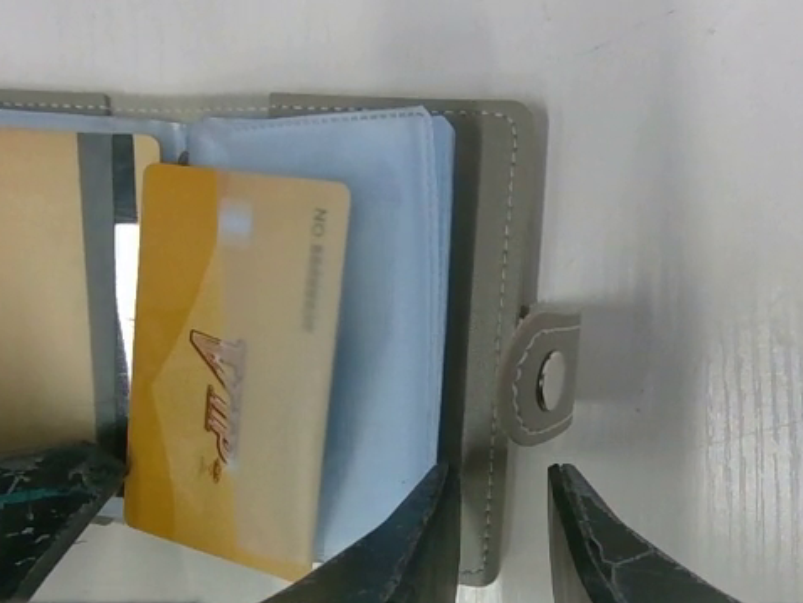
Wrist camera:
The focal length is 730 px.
If the wrist camera were aimed at the gold VIP card at x=242, y=232, which way should it pan to aim at the wallet, left or right?
Answer:
right
After rotating the frame by 180°, which direction from the gold VIP card at x=242, y=232, left or right, would you look to find the wallet?
Answer:
left
Moving your eyes downward from the top of the picture, which do you hit first: the wallet or the gold VIP card at x=242, y=232?
Answer:
the gold VIP card
